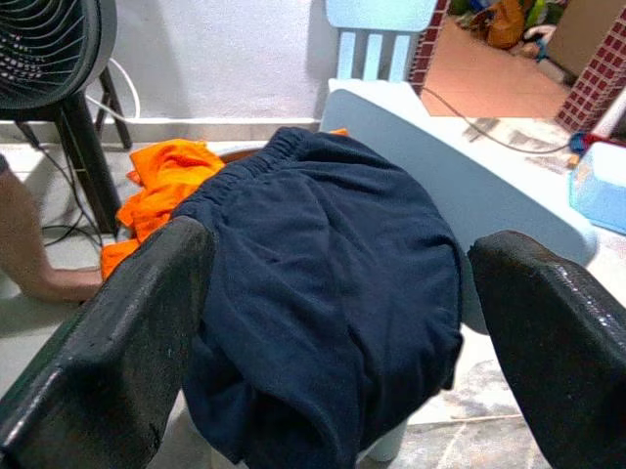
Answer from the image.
Prompt: Where along the depth axis is the spot at pixel (5, 88), counting from the camera? Tell me briefly.
Response: Around 49.7cm.

Prompt: Which is more close to camera, the spot at pixel (448, 180) or the spot at pixel (237, 444)? Tell me briefly.
Response: I'd say the spot at pixel (237, 444).

Prompt: camera to the spot at pixel (339, 411) distance pls
Tell me briefly.
Response: Maybe 26.5cm.

